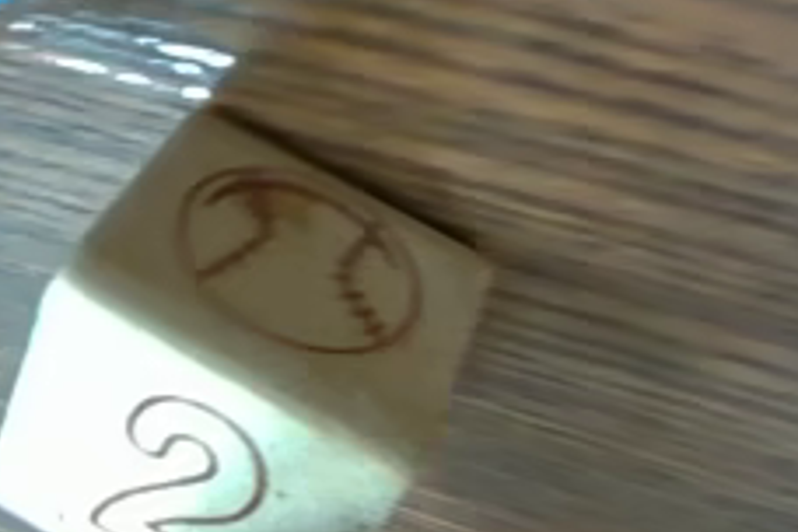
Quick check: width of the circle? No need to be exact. Just about 2cm.
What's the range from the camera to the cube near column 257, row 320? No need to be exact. Approximately 9cm.
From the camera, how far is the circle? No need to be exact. The camera is 10cm from the circle.
